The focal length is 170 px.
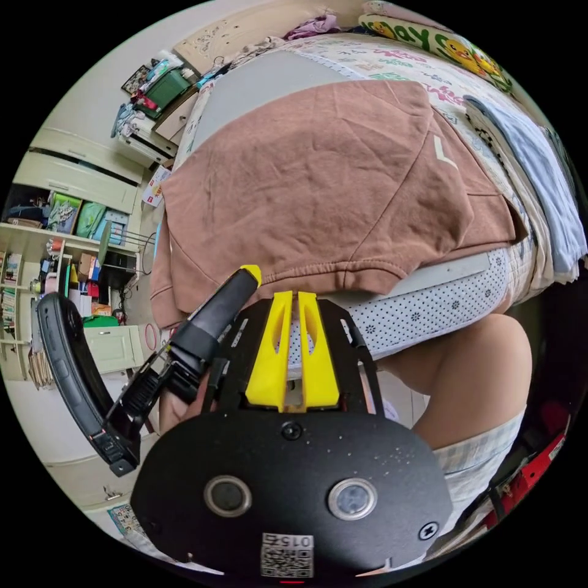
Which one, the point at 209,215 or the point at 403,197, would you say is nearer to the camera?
the point at 403,197

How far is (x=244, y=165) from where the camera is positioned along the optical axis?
196 millimetres

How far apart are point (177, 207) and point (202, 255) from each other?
146 mm

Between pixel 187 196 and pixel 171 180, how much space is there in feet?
0.413

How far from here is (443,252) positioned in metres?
0.125

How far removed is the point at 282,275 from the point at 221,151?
0.258 m

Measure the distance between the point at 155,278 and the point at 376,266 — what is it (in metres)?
0.370

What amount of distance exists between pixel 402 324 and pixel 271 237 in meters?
0.178

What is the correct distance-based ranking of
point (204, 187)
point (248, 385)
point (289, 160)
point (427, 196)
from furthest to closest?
1. point (204, 187)
2. point (289, 160)
3. point (427, 196)
4. point (248, 385)

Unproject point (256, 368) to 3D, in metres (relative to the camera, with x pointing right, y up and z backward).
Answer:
(-0.017, -0.030, -0.069)

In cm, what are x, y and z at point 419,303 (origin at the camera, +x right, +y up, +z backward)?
(13.3, -0.5, -15.6)

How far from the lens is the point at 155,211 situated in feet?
4.116

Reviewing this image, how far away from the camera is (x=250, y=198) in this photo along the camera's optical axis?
0.198m

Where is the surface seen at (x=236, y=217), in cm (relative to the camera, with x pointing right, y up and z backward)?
(-7.9, 10.9, -20.7)

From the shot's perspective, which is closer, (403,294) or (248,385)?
(248,385)

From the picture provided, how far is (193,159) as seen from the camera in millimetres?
264

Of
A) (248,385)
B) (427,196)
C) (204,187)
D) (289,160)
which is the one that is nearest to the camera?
(248,385)

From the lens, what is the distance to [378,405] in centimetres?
5.5

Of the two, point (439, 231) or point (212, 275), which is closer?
point (439, 231)

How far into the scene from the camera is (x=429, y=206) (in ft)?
0.408

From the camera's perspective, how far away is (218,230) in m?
0.218

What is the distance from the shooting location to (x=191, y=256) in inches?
8.98

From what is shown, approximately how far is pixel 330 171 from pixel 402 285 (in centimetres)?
14.7
